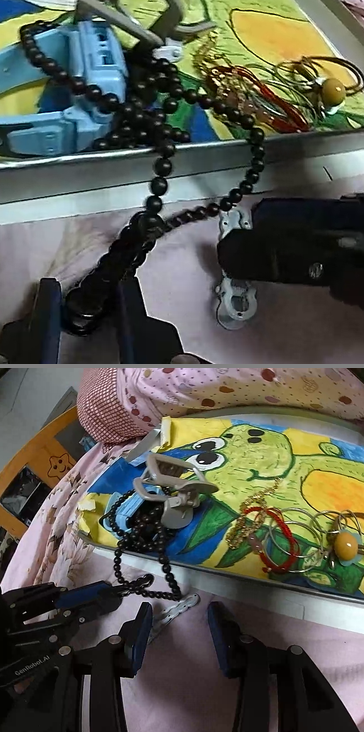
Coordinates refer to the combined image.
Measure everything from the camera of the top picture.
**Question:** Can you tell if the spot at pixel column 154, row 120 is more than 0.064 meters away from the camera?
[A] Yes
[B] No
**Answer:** [A] Yes

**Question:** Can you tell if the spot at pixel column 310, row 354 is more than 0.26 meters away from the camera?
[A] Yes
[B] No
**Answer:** [B] No

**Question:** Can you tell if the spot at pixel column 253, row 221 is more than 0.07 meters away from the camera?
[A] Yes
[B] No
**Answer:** [A] Yes

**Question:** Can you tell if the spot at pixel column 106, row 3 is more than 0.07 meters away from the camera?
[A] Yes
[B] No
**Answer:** [A] Yes

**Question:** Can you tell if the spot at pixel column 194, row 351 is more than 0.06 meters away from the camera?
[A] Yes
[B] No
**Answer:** [A] Yes

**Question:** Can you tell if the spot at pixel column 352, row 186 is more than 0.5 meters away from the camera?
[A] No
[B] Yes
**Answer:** [A] No

